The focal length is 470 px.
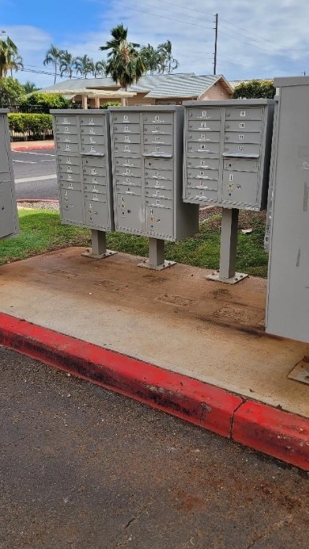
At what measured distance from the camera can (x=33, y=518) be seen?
7.38 feet

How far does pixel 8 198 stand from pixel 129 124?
62.3 inches

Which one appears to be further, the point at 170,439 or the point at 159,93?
the point at 159,93

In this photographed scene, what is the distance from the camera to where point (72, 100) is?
126ft

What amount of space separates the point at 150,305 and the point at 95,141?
2063 millimetres

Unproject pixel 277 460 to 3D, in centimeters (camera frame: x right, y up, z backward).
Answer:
(68, -103, -260)

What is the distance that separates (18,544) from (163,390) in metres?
1.24

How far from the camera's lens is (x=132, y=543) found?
2.10 metres

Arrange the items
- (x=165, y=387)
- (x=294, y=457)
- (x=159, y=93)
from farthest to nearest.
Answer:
(x=159, y=93) → (x=165, y=387) → (x=294, y=457)

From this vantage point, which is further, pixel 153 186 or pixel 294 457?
pixel 153 186

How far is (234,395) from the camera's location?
2.95m

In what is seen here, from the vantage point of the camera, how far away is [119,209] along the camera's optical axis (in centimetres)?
527

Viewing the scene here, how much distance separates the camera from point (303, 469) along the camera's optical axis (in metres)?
2.52

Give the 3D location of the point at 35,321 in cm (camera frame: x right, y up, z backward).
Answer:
(-104, -41, -406)

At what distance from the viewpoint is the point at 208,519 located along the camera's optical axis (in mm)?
2209

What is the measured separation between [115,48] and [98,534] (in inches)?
1389

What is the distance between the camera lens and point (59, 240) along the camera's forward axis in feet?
22.4

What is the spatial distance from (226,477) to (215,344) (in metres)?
1.27

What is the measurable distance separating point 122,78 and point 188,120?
32375 millimetres

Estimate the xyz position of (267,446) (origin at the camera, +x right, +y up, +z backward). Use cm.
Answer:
(64, -97, -265)

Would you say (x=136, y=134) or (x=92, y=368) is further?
(x=136, y=134)

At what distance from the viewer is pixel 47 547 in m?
2.09

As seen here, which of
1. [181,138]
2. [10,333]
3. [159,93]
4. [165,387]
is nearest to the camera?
[165,387]
